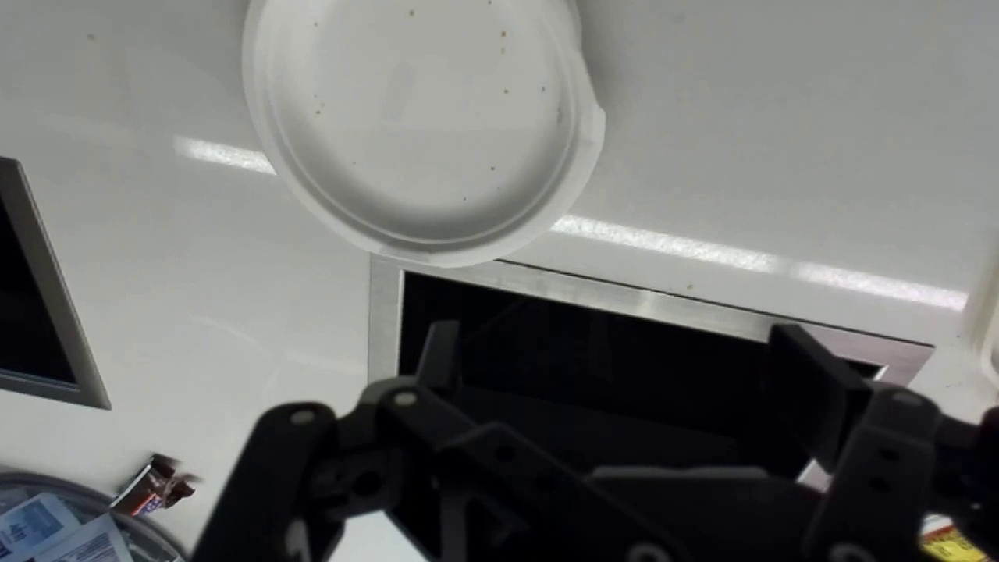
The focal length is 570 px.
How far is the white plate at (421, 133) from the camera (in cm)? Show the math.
Real size ~ 15.6 cm
Edge pixels: (257, 134), (604, 134)
Size in the image = 604 - 257 = 347 px
Distance from the camera = focal length * real size / size in the image = 570 * 15.6 / 347 = 25.6 cm
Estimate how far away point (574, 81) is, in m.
0.229
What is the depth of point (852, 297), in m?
0.277
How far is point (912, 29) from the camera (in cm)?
20.8
